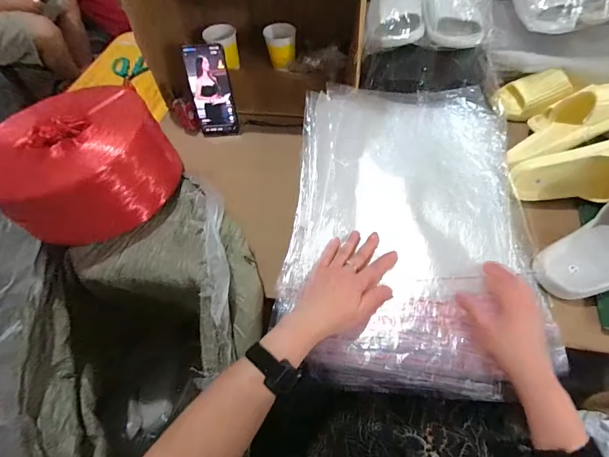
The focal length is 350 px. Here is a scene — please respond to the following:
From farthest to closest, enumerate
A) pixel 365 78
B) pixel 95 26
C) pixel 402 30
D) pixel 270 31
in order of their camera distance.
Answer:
pixel 95 26
pixel 270 31
pixel 365 78
pixel 402 30

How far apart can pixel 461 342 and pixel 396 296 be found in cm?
10.0

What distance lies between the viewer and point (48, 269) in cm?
61.6

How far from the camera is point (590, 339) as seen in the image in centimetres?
44.3

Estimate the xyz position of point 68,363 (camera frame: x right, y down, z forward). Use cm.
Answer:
(-39.2, 22.7, 62.4)

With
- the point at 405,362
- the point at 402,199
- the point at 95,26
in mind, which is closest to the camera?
the point at 405,362

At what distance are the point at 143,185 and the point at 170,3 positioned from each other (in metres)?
0.367

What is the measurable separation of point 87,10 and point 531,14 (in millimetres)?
2432

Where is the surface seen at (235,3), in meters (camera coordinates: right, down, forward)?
(-0.147, -0.492, 0.782)

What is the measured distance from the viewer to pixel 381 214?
54.6 centimetres

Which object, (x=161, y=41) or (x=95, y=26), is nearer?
(x=161, y=41)

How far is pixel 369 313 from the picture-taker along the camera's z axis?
464 mm

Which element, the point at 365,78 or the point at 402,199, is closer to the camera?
the point at 402,199

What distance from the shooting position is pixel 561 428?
13.21 inches

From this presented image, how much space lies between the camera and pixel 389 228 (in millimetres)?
535

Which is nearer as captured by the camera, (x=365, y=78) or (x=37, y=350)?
(x=37, y=350)

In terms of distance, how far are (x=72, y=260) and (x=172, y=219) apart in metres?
0.167

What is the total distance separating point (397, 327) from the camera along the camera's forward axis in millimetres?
457

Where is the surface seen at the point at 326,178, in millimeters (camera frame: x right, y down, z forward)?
(37, -80, 562)

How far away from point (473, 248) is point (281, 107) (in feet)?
1.609

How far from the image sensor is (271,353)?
415mm

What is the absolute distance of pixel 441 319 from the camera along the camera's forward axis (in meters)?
0.453

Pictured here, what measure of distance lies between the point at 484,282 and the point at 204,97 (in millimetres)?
583
